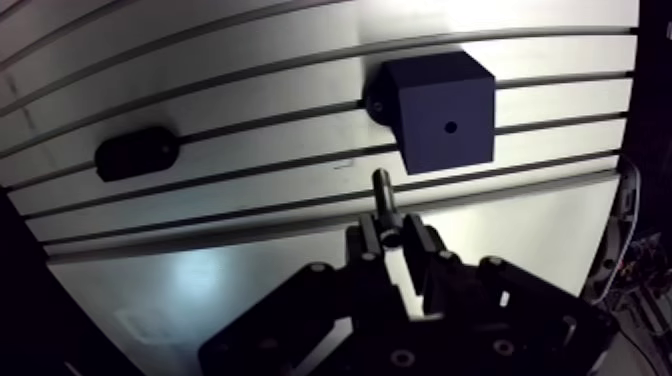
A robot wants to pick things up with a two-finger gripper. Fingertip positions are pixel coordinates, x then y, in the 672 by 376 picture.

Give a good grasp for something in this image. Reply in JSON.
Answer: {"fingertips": [[112, 119], [151, 186]]}

